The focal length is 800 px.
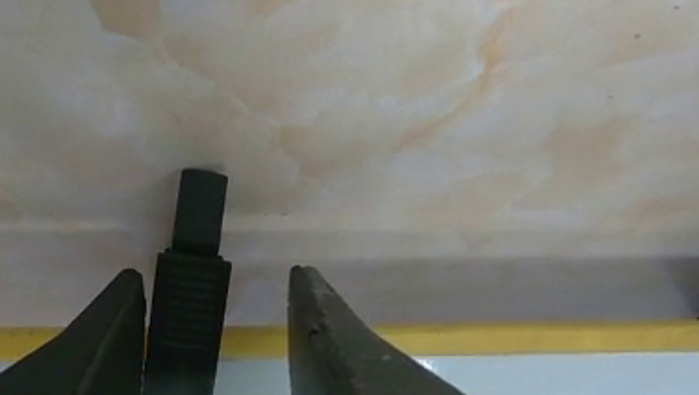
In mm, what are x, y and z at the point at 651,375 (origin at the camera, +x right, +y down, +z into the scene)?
(64, 38, 185)

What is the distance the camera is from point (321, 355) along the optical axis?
10.9 cm

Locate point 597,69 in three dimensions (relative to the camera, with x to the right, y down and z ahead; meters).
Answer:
(0.041, -0.022, 0.143)

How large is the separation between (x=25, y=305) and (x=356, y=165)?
0.093 metres

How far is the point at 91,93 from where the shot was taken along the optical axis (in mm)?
129

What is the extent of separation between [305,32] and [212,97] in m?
0.021

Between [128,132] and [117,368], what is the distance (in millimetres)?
46

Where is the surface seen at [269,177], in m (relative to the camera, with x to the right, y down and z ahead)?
(-0.016, -0.004, 0.156)

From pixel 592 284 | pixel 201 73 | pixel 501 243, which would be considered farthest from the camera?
pixel 592 284

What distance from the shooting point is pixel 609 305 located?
8.89 inches

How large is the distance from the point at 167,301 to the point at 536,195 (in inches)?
3.17

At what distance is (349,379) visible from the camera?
0.098 meters

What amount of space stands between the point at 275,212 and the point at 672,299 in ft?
0.390

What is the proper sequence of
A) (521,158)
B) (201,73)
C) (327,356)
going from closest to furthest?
(327,356) → (201,73) → (521,158)

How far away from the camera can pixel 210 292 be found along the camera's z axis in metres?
0.144

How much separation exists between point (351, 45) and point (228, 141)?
0.031 meters

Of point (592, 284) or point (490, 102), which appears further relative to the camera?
point (592, 284)

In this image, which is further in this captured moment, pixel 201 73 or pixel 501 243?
pixel 501 243

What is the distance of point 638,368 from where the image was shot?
0.184 meters

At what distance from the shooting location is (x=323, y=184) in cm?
16.1

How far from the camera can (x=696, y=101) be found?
0.155 meters

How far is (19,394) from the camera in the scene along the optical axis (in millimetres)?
88

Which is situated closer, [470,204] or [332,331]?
[332,331]
